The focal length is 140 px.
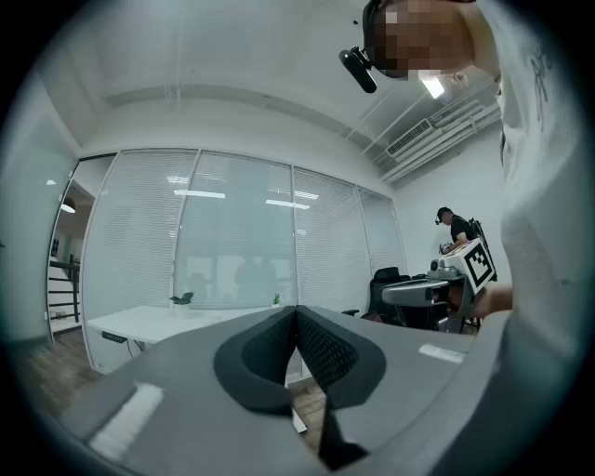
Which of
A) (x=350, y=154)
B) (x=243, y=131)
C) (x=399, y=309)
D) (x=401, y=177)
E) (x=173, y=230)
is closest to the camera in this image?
(x=399, y=309)

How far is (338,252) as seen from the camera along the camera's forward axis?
5.098 feet

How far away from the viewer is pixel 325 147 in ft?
6.57

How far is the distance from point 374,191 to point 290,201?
1.66m

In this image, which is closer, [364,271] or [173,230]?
[173,230]

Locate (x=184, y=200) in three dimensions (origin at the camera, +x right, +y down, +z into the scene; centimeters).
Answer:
(-99.8, -32.8, 102.0)

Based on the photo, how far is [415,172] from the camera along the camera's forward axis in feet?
7.38

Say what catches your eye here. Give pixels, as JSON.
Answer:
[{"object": "glass wall", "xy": [231, 242]}]

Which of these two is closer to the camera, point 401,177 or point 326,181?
point 326,181

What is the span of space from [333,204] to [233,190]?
1162 mm

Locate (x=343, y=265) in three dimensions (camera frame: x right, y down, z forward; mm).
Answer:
(520, 320, 1536)

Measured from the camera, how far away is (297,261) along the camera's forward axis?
4.300 feet

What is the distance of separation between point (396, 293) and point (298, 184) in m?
1.58

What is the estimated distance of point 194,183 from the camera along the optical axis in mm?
1094

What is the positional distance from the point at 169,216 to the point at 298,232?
47.18 inches

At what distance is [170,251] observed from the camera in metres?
0.89

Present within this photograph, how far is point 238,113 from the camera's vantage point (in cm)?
148.4

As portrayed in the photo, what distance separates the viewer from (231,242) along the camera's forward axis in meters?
1.13
